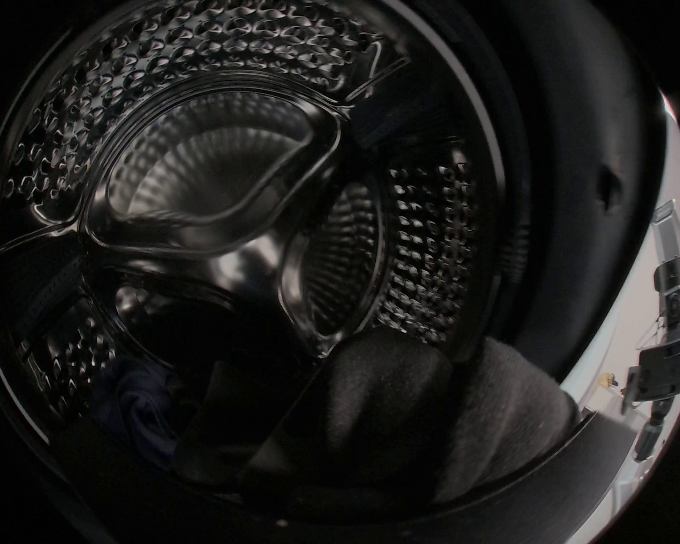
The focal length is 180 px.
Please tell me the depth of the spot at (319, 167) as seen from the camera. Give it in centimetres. 23.6 cm
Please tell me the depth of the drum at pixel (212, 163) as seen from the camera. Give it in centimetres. 17.6 cm
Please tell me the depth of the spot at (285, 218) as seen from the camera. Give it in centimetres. 22.6 cm
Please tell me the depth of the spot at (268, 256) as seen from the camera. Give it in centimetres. 22.7 cm
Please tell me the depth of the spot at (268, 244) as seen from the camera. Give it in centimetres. 22.2 cm
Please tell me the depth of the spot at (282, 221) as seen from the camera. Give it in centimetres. 22.4 cm
